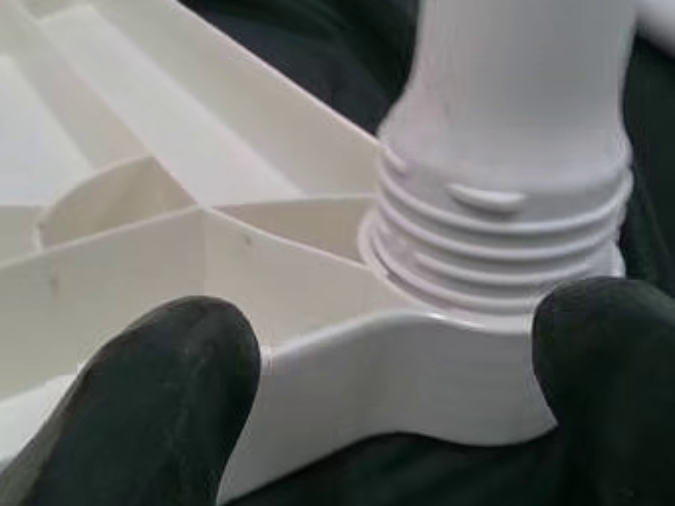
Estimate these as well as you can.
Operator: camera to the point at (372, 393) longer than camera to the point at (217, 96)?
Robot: Nope
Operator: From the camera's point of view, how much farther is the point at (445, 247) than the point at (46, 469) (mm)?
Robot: Roughly 93 mm.
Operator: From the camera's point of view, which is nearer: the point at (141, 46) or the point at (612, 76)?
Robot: Looks like the point at (612, 76).
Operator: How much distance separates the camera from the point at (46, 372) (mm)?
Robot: Close to 182 mm.
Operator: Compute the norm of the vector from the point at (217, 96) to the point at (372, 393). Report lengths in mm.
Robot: About 156 mm apart.
